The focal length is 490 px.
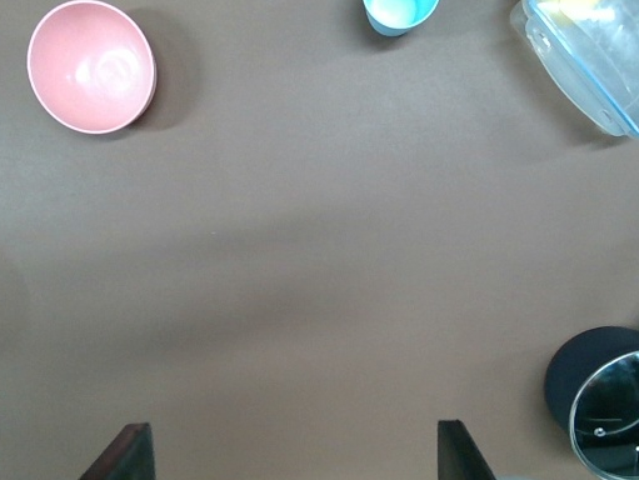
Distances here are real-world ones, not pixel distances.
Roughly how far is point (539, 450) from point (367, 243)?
0.368 m

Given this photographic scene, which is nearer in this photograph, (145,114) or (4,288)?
(145,114)

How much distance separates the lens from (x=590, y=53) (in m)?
0.514

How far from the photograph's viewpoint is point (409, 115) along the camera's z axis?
0.565 m

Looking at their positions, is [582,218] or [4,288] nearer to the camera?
[582,218]

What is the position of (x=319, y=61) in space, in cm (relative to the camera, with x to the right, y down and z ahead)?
(0.0, -20.4, 56.0)

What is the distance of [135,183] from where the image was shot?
59.4cm

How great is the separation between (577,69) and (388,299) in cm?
32.9

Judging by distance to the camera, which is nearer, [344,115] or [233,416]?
[344,115]

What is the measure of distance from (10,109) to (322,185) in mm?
383

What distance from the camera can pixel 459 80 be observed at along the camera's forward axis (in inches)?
21.88

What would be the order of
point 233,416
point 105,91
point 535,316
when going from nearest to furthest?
point 105,91, point 535,316, point 233,416

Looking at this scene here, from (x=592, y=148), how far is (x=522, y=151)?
8.2 centimetres

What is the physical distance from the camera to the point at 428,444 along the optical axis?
637mm

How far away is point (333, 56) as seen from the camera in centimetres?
55.8

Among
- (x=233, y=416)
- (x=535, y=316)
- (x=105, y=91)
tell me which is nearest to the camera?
(x=105, y=91)

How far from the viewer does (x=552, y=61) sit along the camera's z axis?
524mm

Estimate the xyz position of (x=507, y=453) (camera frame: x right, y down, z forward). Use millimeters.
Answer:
(252, 287, 635)

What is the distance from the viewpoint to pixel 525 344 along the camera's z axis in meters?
0.606

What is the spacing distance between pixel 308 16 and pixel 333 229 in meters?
0.245

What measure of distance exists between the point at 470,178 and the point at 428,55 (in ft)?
0.490

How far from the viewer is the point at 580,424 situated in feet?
1.916

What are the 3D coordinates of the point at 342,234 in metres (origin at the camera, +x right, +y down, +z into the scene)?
(0.028, -0.007, 0.592)
